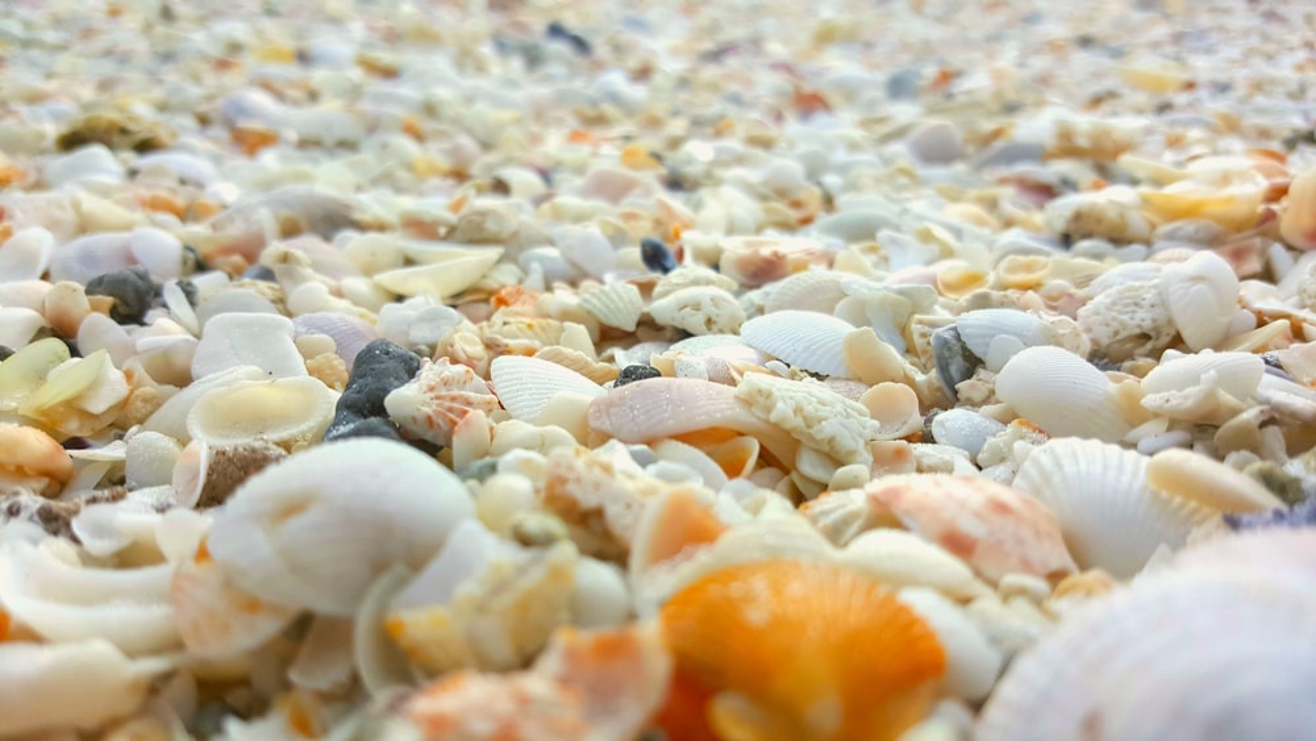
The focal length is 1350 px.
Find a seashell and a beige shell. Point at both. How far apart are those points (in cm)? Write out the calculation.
Seashell: at (334, 523), depth ≈ 13.1 cm
Beige shell: at (1106, 504), depth ≈ 14.9 cm
Difference across the image ≈ 8.1 cm
Depth difference = 14.9 - 13.1 = 1.8 cm
Distance = √(difference across the image² + depth difference²) = √(8.1² + 1.8²) = 8.3 cm
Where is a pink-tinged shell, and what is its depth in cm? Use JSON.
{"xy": [977, 521], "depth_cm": 14.4}
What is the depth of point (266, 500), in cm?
13.3
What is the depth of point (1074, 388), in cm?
17.9
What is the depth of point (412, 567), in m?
0.132
